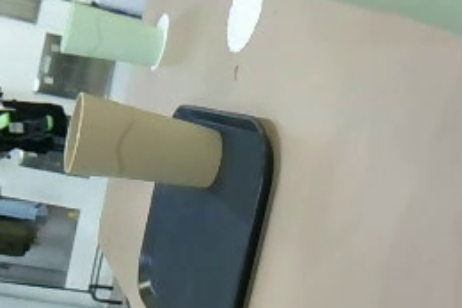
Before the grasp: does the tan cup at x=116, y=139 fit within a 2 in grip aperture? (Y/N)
N
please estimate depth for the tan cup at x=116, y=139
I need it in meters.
0.639 m
